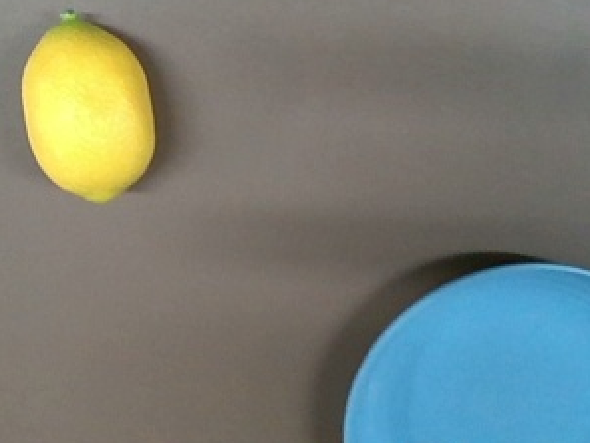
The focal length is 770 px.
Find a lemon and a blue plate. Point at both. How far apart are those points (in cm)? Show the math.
Lemon: at (84, 86), depth ~ 35.3 cm
Blue plate: at (551, 384), depth ~ 44.5 cm
Gap across the image ~ 30.0 cm
Depth gap = 44.5 - 35.3 = 9.2 cm
Distance = sqrt(gap across the image**2 + depth gap**2) = sqrt(30.0**2 + 9.2**2) = 31.4 cm
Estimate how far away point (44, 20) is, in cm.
39.9
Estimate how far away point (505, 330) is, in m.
0.436
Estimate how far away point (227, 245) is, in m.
0.430
